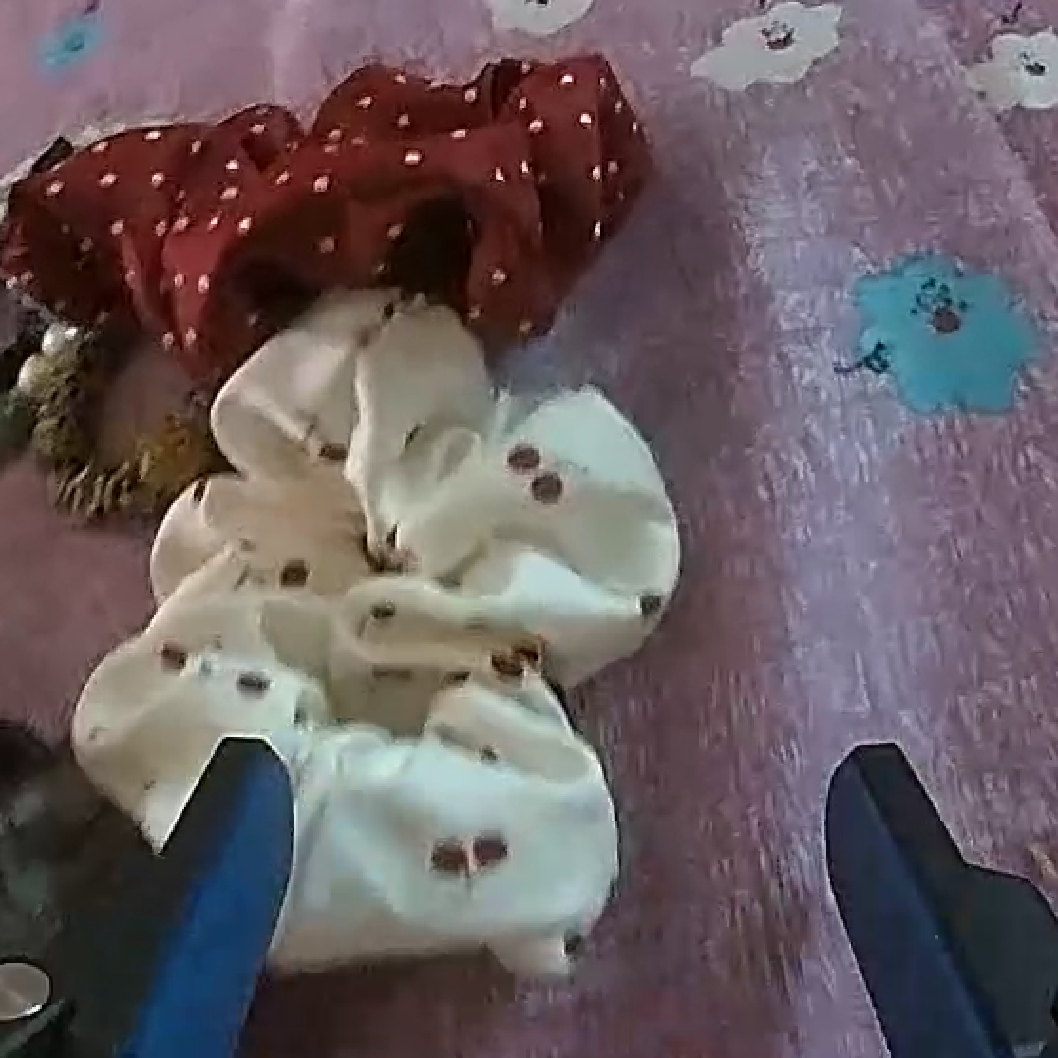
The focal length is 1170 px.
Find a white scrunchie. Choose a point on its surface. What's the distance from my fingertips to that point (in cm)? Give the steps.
Where the fingertips would meet: at (566, 781), depth ≈ 12.9 cm
White scrunchie: at (422, 551), depth ≈ 14.2 cm
Forward = object depth - fingertip depth = 14.2 - 12.9 = 1.3 cm
Right of the fingertips ≈ -1.8 cm
Down from the fingertips ≈ -2.5 cm
Distance = sqrt(forward^2 + right^2 + down^2) = sqrt(1.3^2 + (-1.8)^2 + (-2.5)^2) = 3.3 cm
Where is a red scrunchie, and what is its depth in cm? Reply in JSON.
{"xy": [485, 190], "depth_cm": 14.2}
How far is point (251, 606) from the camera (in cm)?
14.3
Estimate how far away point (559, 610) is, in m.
0.140
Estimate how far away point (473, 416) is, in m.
0.147
